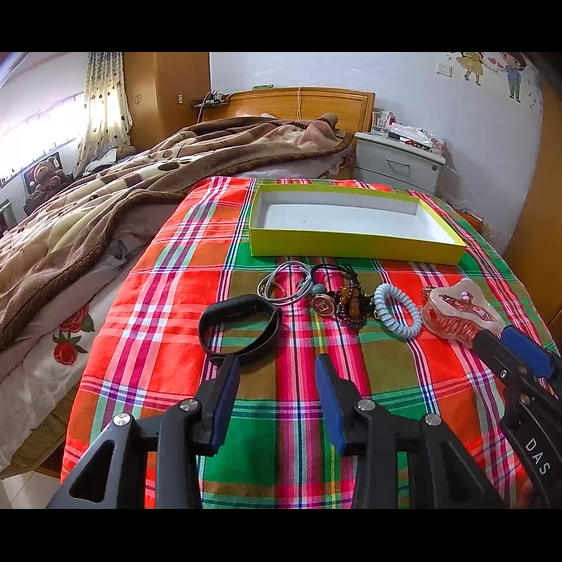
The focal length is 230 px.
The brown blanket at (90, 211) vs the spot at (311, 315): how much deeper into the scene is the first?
28.9 cm

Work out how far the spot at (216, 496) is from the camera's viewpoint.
8.4 cm

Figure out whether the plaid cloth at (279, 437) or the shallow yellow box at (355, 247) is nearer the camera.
the plaid cloth

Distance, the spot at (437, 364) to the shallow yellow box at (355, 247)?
14.6 cm

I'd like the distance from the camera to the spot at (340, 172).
92.9 cm

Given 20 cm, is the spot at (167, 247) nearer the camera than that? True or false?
false

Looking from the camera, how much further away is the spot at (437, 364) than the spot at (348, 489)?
5.9 cm

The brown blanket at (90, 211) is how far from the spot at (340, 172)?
95.9 cm

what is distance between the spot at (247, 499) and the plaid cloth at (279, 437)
4.5 cm

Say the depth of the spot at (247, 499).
8.5 cm

